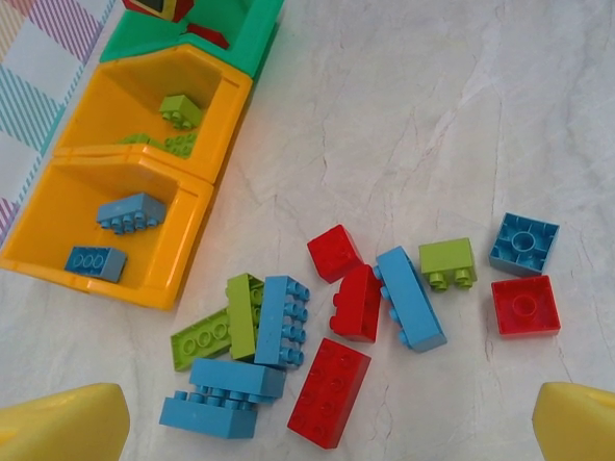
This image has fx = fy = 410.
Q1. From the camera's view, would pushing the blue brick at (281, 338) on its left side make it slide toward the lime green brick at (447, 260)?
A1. Yes.

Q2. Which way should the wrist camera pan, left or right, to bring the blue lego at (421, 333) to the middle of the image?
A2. Right.

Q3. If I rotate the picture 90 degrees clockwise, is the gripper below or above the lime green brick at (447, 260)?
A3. Above.

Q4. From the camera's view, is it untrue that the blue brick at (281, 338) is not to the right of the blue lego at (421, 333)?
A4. No.

